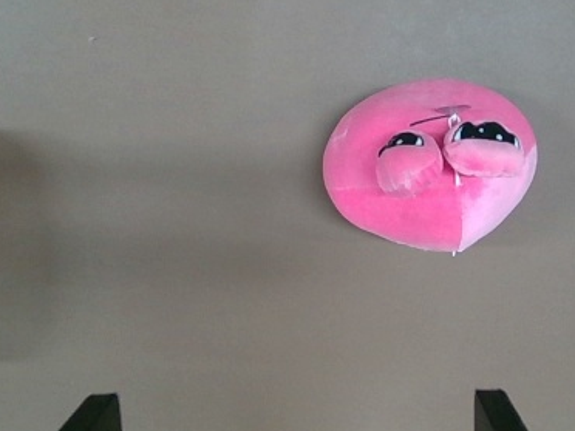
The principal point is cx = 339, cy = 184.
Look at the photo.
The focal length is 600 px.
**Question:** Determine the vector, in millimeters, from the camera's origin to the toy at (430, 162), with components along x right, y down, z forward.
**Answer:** 64, -15, 423

